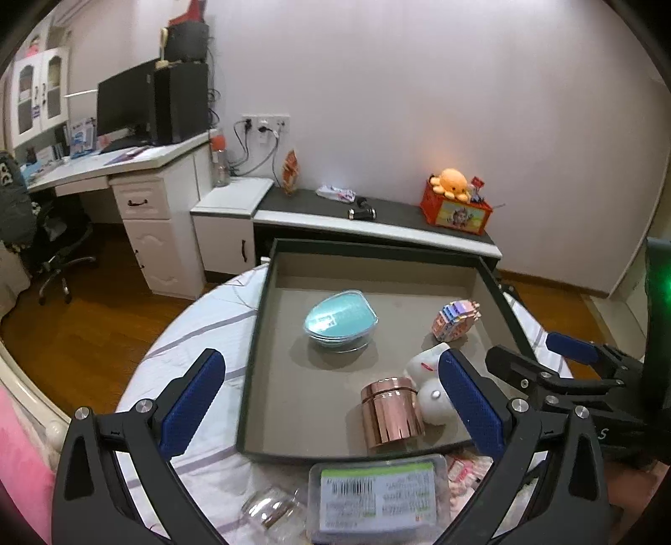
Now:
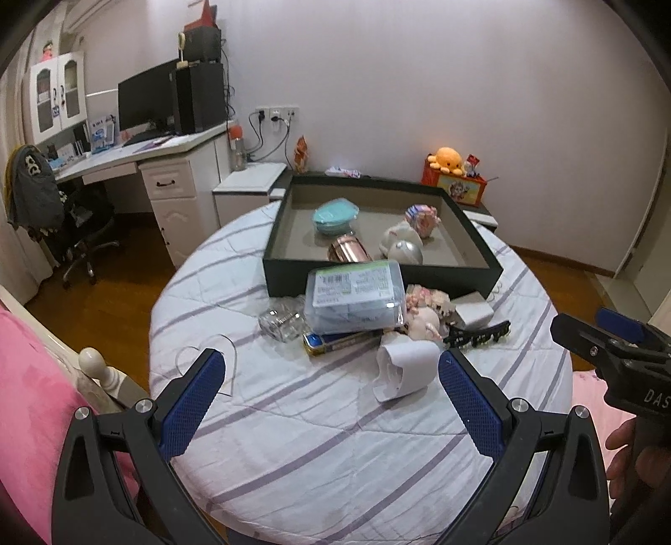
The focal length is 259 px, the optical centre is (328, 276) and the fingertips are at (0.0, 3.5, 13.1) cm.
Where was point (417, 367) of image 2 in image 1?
out of view
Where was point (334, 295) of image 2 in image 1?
[351, 517]
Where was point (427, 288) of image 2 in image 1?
[469, 460]
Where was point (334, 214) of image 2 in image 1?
[342, 324]
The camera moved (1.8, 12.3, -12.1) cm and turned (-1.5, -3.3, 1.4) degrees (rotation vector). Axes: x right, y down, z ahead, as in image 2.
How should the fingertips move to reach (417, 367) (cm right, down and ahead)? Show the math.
Match in image 1: out of view, so can't triangulate
Depth ~ 18.6 cm
Right of the camera ~ 7.0 cm
Down from the camera ~ 7.2 cm
Offset = (right, down, depth) - fingertips = (7.0, 7.2, 18.6) - (0.0, 3.5, 13.1) = (7.0, 3.7, 5.5) cm
Would closing now pinch that exact spot? no
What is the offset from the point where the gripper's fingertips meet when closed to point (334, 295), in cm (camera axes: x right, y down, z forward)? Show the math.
Match in image 1: (351, 517)
Lens distortion: too large to triangulate
Depth ~ 22.7 cm
Right of the camera = (x - centre x) * depth / focal length = (334 - 328) * 22.7 / 259 = 0.5 cm
Down from the camera = (y - centre y) * depth / focal length = (295 - 276) * 22.7 / 259 = 1.7 cm
Offset = (right, down, depth) - fingertips = (0.5, 1.7, 22.7) - (0.0, 3.5, 13.1) = (0.5, -1.8, 9.6) cm
Would closing now pinch that exact spot? no
